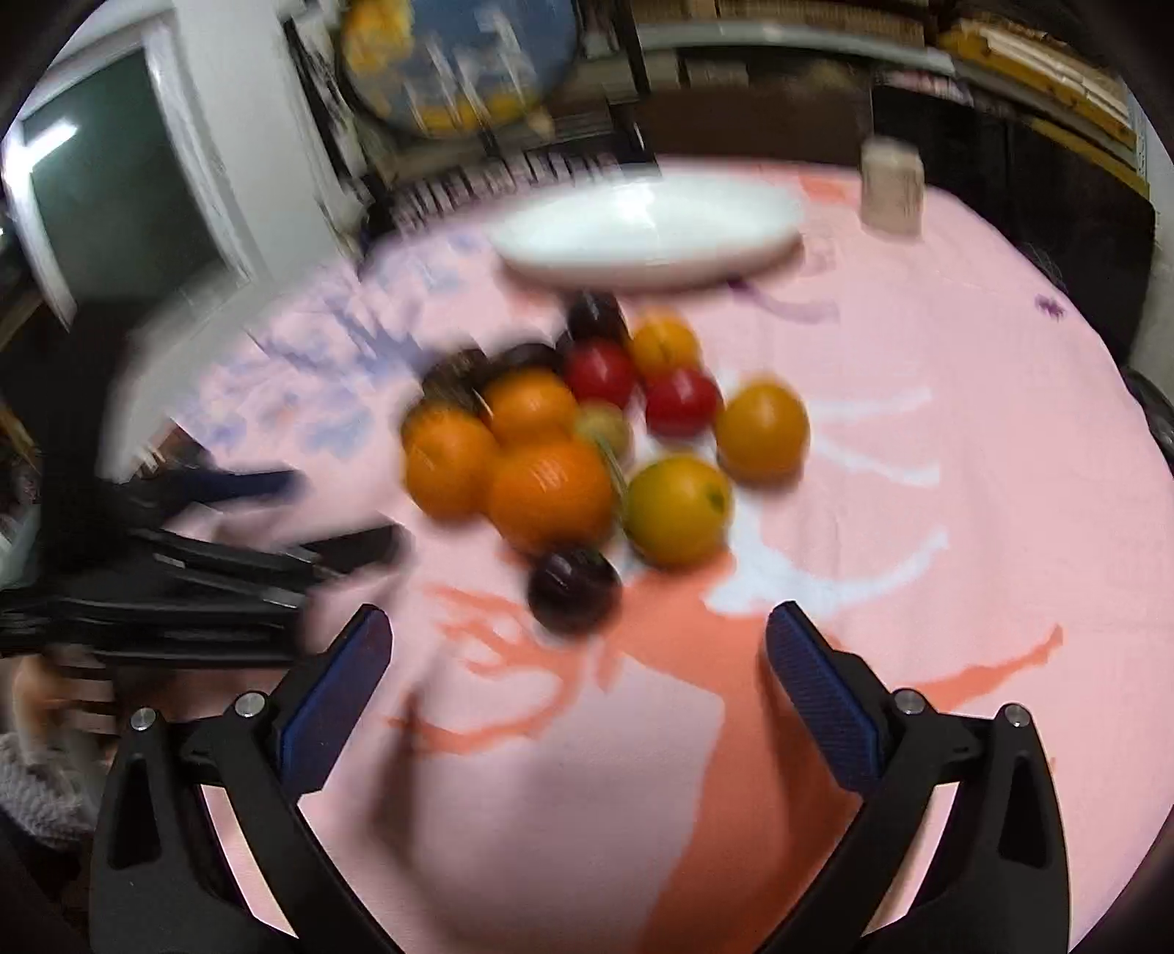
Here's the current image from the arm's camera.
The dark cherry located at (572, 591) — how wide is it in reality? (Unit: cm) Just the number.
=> 3
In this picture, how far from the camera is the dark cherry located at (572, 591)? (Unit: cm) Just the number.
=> 12
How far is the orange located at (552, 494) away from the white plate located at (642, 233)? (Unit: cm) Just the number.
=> 31
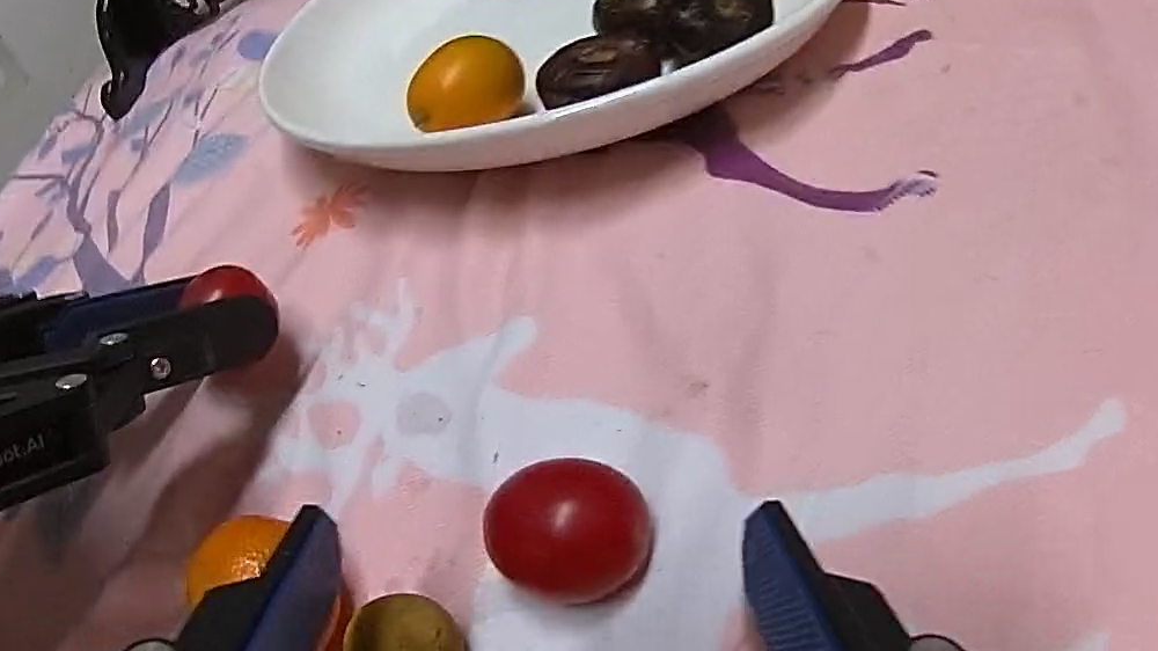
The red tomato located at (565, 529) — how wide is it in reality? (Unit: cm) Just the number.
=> 3
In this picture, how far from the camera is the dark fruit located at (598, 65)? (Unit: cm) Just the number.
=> 21
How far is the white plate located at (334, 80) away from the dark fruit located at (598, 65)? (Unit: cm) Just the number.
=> 14
